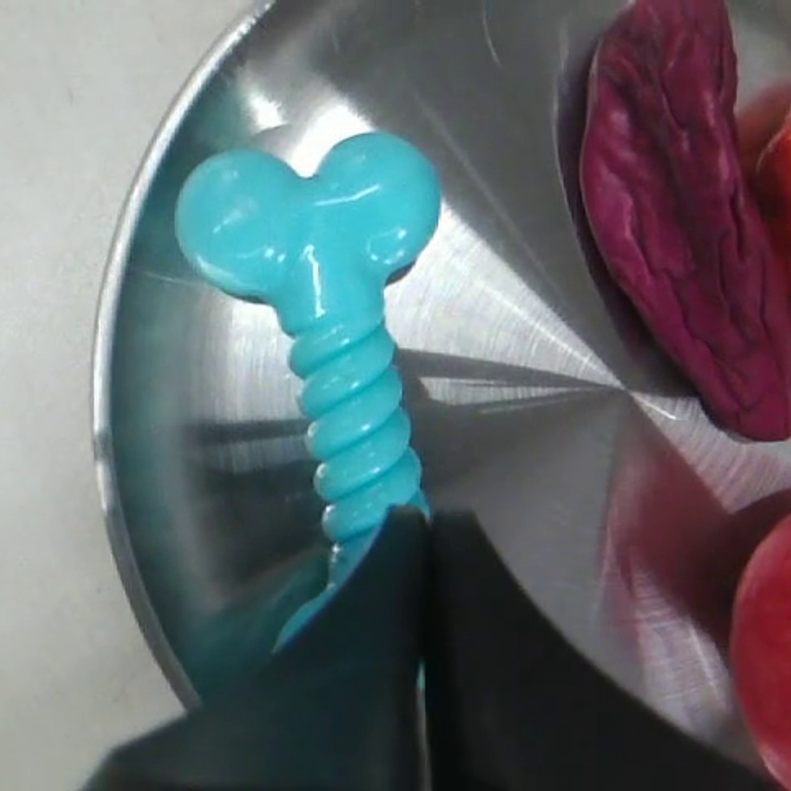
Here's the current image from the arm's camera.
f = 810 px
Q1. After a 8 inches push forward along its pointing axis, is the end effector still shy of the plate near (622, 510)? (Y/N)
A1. N

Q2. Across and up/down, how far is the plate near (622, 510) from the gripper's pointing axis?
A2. 2.2 inches right and 1.6 inches down

